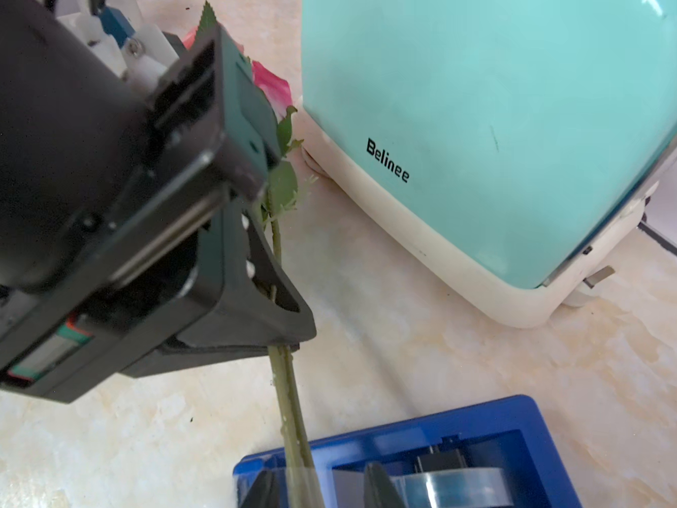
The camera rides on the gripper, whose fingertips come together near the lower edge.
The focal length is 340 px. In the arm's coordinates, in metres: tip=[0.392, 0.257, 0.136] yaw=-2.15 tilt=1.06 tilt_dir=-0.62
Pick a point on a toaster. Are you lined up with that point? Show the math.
Toaster: at (505, 130)
Going straight down, the gripper lands at: (318, 493)
Offset right in the image ≈ 0.092 m
Offset up in the image ≈ 0.151 m
Image right, in the arm's axes = (cos(yaw), sin(yaw)) = (cos(-2.15), sin(-2.15)) = (-0.547, -0.837)
Image up, in the arm's axes = (-sin(yaw), cos(yaw)) = (0.837, -0.547)
Move = offset right · image right + offset up · image up = 0.092 · (-0.547, -0.837) + 0.151 · (0.837, -0.547) = (0.076, -0.160) m
Target = tip + move = (0.392, 0.257) + (0.076, -0.160) = (0.468, 0.097) m
Distance to move = √(0.076² + (-0.160)²) = 0.177 m
Lined up (within 0.02 m)? 0.177 ≥ 0.02, so no
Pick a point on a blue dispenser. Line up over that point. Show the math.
Blue dispenser: at (557, 474)
Going straight down, the gripper lands at: (318, 493)
Offset right in the image ≈ 0.109 m
Offset up in the image ≈ 0.012 m
Image right, in the arm's axes = (cos(yaw), sin(yaw)) = (cos(-2.15), sin(-2.15)) = (-0.547, -0.837)
Image up, in the arm's axes = (-sin(yaw), cos(yaw)) = (0.837, -0.547)
Move = offset right · image right + offset up · image up = 0.109 · (-0.547, -0.837) + 0.012 · (0.837, -0.547) = (-0.050, -0.098) m
Target = tip + move = (0.392, 0.257) + (-0.050, -0.098) = (0.342, 0.159) m
Distance to move = √((-0.050)² + (-0.098)²) = 0.110 m
Lined up before moving (within 0.02 m)? 0.110 ≥ 0.02, so no
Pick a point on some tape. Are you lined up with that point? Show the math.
Tape: at (457, 489)
Going straight down, the gripper lands at: (318, 493)
Offset right in the image ≈ 0.056 m
Offset up in the image ≈ 0.004 m
Image right, in the arm's axes = (cos(yaw), sin(yaw)) = (cos(-2.15), sin(-2.15)) = (-0.547, -0.837)
Image up, in the arm's axes = (-sin(yaw), cos(yaw)) = (0.837, -0.547)
Move = offset right · image right + offset up · image up = 0.056 · (-0.547, -0.837) + 0.004 · (0.837, -0.547) = (-0.027, -0.049) m
Target = tip + move = (0.392, 0.257) + (-0.027, -0.049) = (0.365, 0.208) m
Distance to move = √((-0.027)² + (-0.049)²) = 0.056 m
Lined up (within 0.02 m)? 0.056 ≥ 0.02, so no
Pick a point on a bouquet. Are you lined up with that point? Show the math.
Bouquet: at (290, 410)
Going straight down, the gripper lands at: (318, 493)
Offset right in the image ≈ -0.011 m
Offset up in the image ≈ 0.025 m
Image right, in the arm's axes = (cos(yaw), sin(yaw)) = (cos(-2.15), sin(-2.15)) = (-0.547, -0.837)
Image up, in the arm's axes = (-sin(yaw), cos(yaw)) = (0.837, -0.547)
Move = offset right · image right + offset up · image up = -0.011 · (-0.547, -0.837) + 0.025 · (0.837, -0.547) = (0.027, -0.004) m
Target = tip + move = (0.392, 0.257) + (0.027, -0.004) = (0.419, 0.253) m
Distance to move = √(0.027² + (-0.004)²) = 0.027 m
Lined up (within 0.02 m)? 0.027 ≥ 0.02, so no
